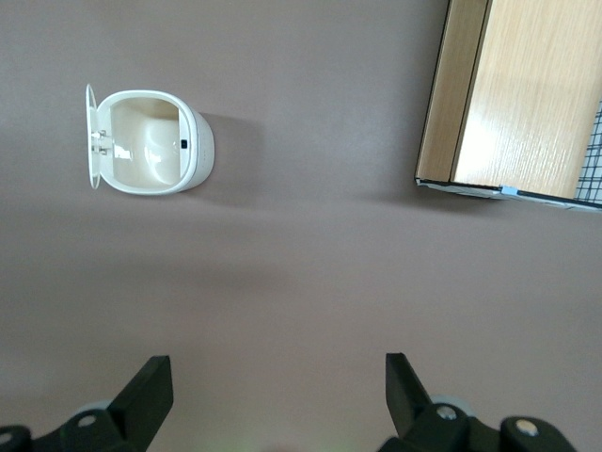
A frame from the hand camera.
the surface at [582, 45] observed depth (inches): 16.7
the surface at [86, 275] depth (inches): 24.6
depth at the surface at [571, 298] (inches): 25.1
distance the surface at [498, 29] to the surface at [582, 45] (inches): 4.0
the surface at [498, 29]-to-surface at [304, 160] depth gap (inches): 6.9
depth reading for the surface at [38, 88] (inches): 22.6
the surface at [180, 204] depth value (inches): 23.9
